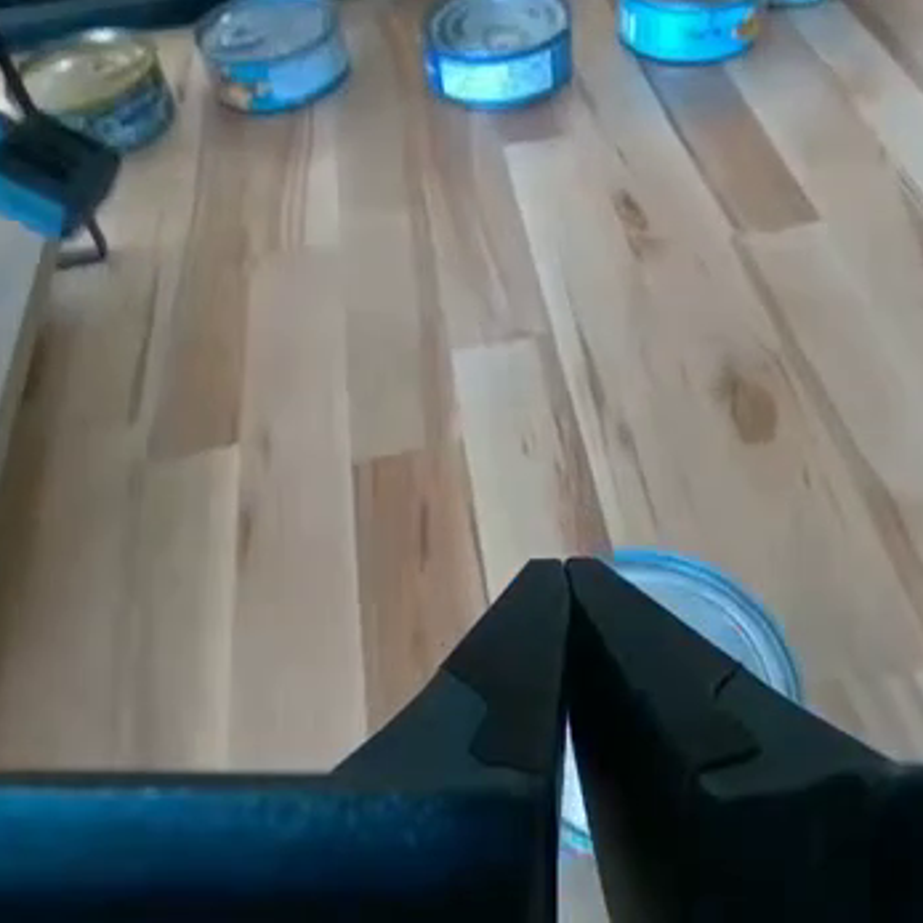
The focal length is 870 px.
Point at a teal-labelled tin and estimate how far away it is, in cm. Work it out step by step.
Position in the image: (690, 6)
Edges: (621, 14), (759, 14)
Apparent size = 759 - 621 = 138 px
True size ~ 7.6 cm
Depth = focal length * true size / apparent size = 870 * 7.6 / 138 = 47.9 cm
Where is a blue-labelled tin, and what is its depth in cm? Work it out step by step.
Position in the image: (496, 30)
Edges: (426, 42), (570, 42)
Apparent size = 570 - 426 = 144 px
True size ~ 7.8 cm
Depth = focal length * true size / apparent size = 870 * 7.8 / 144 = 47.1 cm
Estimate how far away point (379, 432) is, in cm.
34.1
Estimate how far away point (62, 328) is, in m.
0.400
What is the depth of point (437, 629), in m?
0.286
